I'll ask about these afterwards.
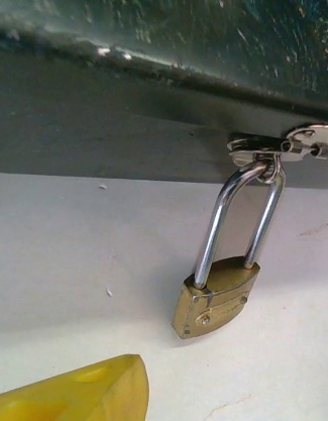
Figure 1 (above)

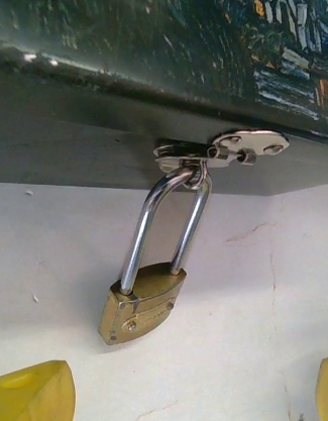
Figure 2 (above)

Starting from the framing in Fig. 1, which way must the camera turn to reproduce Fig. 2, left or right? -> Right
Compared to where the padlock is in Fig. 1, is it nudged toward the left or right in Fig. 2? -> Left
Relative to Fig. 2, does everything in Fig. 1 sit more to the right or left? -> Right
